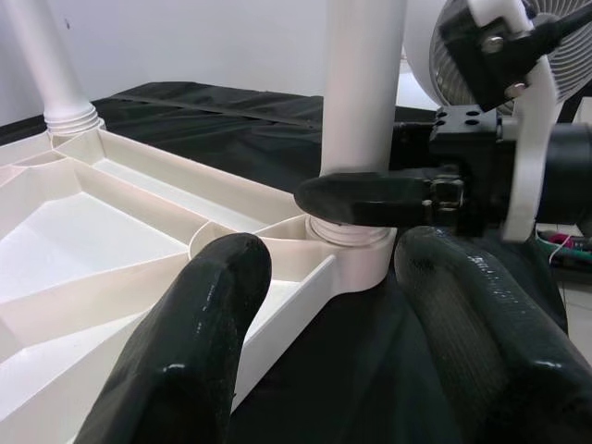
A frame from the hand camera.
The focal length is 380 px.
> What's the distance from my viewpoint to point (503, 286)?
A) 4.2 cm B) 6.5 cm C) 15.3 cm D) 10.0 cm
B
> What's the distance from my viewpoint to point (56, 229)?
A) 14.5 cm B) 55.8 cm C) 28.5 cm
C
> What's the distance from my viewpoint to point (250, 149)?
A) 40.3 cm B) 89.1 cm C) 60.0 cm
A
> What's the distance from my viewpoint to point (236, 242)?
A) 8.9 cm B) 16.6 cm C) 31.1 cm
A
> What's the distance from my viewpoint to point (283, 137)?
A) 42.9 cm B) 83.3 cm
A
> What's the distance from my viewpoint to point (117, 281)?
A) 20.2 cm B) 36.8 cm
A
